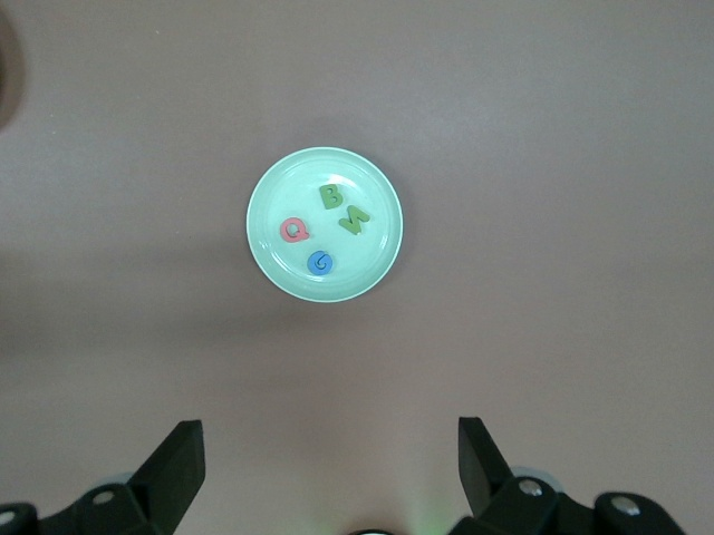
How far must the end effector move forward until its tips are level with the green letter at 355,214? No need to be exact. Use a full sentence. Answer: Counting only the direction the gripper points, the green letter at 355,214 is ahead of the jaw tips by 41cm.
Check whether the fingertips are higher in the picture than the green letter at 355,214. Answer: No.
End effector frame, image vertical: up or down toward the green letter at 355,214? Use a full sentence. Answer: Pointing the TCP at the green letter at 355,214 means moving it in the image up.
